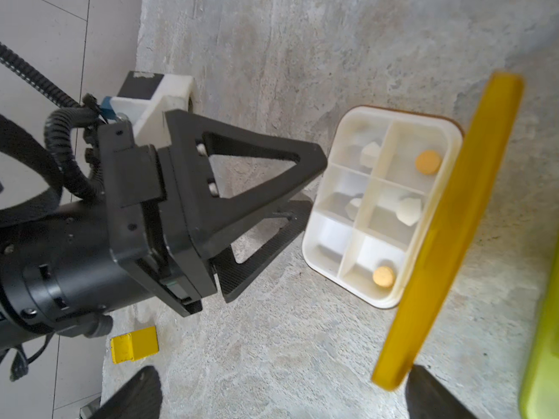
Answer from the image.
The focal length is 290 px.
Query: Would you say the end effector should go up or down, in its camera view, to point directly at the white pillbox @ (377, 204)?
[1] up [2] down
Result: 1
Query: How far should I advance the hand so its fingertips are level with the white pillbox @ (377, 204)?
[1] 18.9 cm [2] 8.6 cm
Result: 2
Query: From the wrist camera, does the white pillbox @ (377, 204) show up left or right of the gripper?
[1] left [2] right
Result: 2
